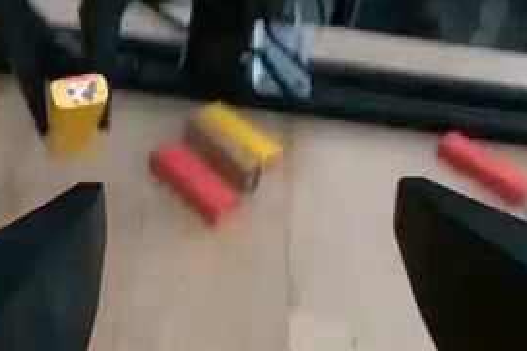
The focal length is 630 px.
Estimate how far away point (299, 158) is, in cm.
48.8
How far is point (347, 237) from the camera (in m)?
0.421
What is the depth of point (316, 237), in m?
0.417
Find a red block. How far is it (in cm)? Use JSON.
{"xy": [179, 165], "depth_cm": 44.3}
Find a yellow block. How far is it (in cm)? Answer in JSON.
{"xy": [80, 90], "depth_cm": 28.3}
